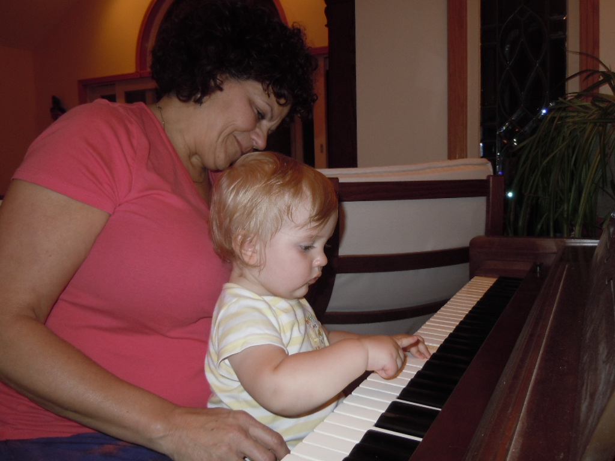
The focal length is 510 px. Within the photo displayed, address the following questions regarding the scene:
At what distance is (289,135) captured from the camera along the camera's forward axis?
5.78 m

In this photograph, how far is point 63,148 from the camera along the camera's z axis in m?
0.86

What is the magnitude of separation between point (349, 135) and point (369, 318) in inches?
98.2

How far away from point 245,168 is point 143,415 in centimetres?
46

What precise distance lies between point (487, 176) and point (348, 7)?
2621 millimetres

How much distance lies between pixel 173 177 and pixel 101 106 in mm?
192

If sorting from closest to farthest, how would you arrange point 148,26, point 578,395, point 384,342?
point 578,395
point 384,342
point 148,26

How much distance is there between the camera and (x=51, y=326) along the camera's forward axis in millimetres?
934

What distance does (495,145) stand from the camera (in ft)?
12.5

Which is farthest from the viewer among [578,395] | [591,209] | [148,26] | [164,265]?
[148,26]

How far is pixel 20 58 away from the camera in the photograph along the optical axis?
732 centimetres

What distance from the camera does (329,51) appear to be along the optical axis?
4.23 m

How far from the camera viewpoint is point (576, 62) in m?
3.49

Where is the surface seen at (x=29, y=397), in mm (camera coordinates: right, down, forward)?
(-460, 276, 846)

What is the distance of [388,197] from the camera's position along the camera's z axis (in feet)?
5.77

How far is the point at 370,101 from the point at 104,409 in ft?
11.8

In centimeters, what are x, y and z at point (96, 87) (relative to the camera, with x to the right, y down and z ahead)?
(-292, -198, 709)

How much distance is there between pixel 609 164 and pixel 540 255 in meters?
0.84

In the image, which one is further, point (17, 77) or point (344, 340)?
point (17, 77)

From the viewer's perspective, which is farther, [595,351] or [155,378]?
[155,378]

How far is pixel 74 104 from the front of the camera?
721 cm

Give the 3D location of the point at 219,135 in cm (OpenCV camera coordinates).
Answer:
(-21, -23, 122)

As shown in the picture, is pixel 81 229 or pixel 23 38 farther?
pixel 23 38
